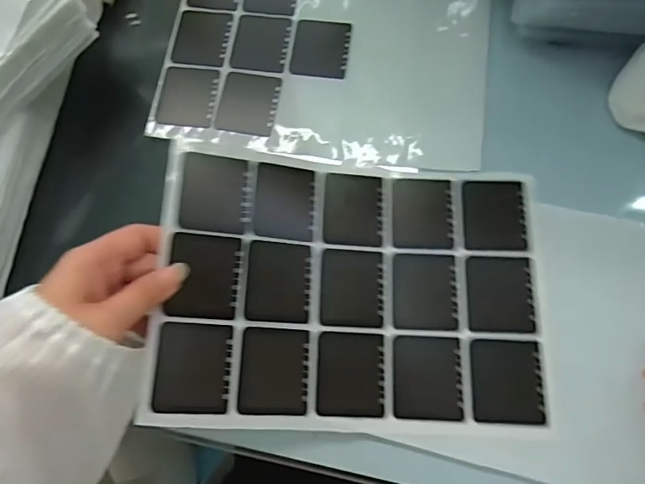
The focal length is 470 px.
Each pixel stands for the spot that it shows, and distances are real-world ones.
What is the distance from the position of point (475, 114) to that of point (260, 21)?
20.3 cm

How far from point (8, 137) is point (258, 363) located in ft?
0.815

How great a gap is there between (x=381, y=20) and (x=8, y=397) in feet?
1.264

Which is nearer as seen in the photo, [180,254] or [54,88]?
[180,254]

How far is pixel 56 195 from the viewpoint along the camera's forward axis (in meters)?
0.393

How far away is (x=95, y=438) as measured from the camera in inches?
10.39

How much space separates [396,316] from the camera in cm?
34.2

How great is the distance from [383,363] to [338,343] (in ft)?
0.110

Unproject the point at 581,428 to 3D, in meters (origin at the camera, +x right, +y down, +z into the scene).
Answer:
(0.168, 0.121, 0.320)

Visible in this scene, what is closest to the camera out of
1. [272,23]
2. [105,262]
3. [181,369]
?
[105,262]

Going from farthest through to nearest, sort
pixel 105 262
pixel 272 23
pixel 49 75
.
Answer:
pixel 272 23 > pixel 49 75 > pixel 105 262

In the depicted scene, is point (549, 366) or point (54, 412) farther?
point (549, 366)

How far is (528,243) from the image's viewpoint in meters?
0.354

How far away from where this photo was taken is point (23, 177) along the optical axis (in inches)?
14.05

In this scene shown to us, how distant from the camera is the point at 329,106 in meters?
0.390

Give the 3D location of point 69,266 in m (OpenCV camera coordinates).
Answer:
(-0.143, 0.014, 0.260)

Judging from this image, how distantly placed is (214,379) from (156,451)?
36.1 centimetres

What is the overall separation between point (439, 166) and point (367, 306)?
0.408 feet

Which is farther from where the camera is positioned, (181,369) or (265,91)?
(265,91)

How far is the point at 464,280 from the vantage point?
13.69 inches

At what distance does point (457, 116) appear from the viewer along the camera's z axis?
1.268 feet

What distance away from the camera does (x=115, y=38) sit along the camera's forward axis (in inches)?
17.00

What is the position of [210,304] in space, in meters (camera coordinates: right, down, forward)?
(-0.075, 0.041, 0.313)
